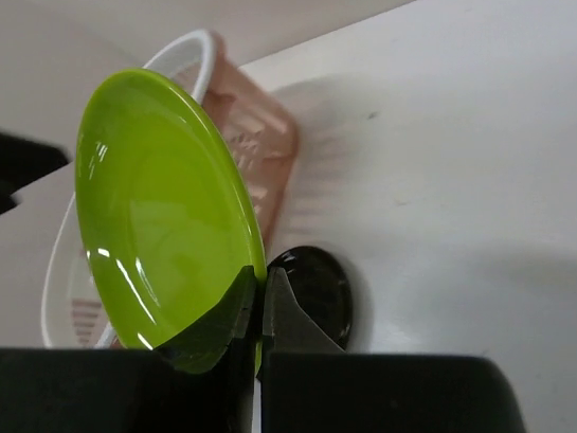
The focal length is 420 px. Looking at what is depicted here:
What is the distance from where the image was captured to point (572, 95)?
1.024 ft

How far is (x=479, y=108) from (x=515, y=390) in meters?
0.230

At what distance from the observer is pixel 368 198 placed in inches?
16.59

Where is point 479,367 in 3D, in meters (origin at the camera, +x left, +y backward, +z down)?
(-0.015, -0.033, 0.012)

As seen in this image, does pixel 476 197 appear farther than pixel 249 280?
Yes

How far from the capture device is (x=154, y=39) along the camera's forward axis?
75.3 cm

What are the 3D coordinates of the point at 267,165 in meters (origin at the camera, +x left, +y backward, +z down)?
(0.025, -0.491, -0.060)

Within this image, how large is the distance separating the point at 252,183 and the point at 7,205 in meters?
0.289

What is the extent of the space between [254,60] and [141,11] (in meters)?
0.199

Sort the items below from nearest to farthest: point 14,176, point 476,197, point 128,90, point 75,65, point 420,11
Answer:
1. point 128,90
2. point 14,176
3. point 476,197
4. point 420,11
5. point 75,65

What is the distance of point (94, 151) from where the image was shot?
21.3 cm

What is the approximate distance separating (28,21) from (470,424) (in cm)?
93.9

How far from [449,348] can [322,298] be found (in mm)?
132

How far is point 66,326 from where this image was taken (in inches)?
20.74

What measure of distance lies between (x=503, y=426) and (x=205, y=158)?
147 mm

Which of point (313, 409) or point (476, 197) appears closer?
point (313, 409)

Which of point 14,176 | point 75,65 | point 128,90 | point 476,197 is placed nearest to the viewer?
point 128,90

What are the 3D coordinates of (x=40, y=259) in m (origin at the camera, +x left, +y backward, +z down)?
(0.475, -0.780, 0.083)

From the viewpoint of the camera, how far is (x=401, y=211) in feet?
1.270

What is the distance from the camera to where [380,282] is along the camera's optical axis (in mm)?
377

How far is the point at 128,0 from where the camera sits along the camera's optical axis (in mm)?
654

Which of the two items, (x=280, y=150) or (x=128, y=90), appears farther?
(x=280, y=150)

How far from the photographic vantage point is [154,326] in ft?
0.711
